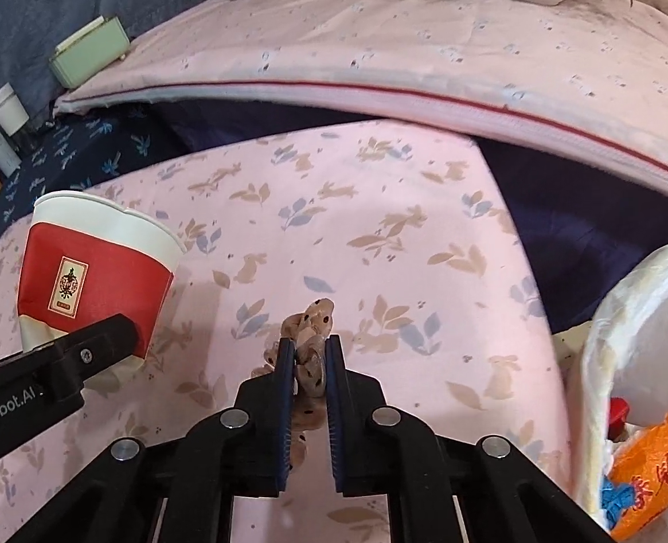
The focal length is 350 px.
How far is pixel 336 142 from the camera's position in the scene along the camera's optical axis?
0.290 metres

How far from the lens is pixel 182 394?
18.2cm

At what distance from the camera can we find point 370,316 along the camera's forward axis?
0.623 ft

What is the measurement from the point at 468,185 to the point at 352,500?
8.22 inches

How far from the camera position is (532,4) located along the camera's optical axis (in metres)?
0.382

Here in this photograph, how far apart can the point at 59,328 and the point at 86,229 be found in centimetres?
4.8

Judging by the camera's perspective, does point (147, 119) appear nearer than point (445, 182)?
No

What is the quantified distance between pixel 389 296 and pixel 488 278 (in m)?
0.058

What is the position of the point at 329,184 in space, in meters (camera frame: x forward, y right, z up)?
(0.259, -0.003, 0.064)

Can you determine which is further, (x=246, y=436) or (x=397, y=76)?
(x=397, y=76)

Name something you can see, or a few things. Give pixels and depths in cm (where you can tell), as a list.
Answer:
- cup (96,272): 13.4 cm
- orange packet (657,467)
- scrunchie (311,335): 13.0 cm

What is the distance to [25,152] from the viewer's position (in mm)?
620

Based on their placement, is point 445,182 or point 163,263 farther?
point 445,182

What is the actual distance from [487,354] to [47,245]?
216 millimetres

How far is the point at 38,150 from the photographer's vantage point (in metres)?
0.611

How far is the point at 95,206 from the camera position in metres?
0.138

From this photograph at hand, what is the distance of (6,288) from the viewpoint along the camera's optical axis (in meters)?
0.291

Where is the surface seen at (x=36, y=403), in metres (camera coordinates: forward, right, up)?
(0.081, -0.097, -0.045)
